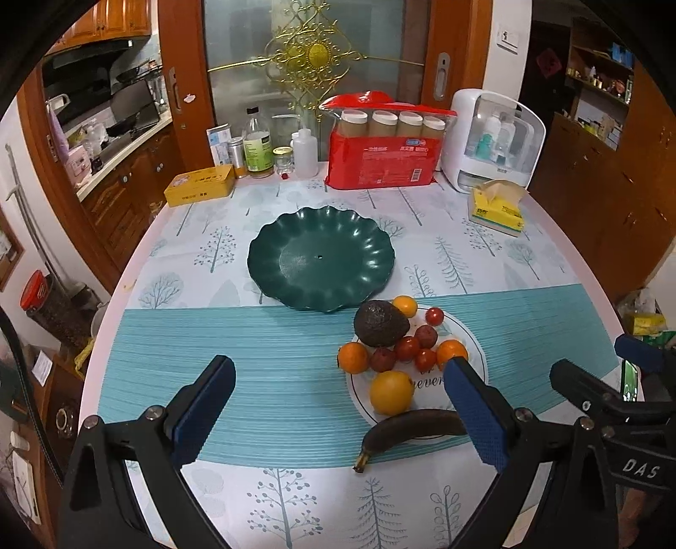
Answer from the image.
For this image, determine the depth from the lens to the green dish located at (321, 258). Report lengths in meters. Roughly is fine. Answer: 0.43 meters from the camera.
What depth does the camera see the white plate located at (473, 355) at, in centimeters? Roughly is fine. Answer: It's 33 centimeters away.
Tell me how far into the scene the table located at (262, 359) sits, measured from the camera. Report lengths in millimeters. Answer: Approximately 323 millimeters.
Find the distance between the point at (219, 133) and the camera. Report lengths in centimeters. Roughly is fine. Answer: Somewhere near 57 centimeters.
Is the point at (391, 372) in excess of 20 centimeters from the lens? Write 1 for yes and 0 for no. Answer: 1
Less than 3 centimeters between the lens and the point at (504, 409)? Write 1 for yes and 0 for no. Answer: 0
